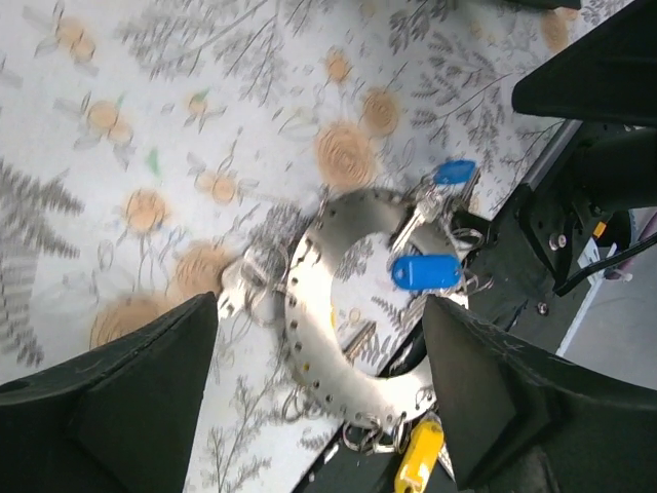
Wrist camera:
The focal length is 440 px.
Query: To keep clear of the yellow-headed key @ (426,435), should the operator jog the gripper to the right or left, as seen in the camera image?
Result: left
Query: Left or right: which direction should I push the silver key @ (429,205) to widen its gap from the photo's centre line?
Result: right
Query: If the photo were read like a map with north at the top, which of the blue tag @ (454,174) or the blue key @ (423,272) would be further south?
Result: the blue key
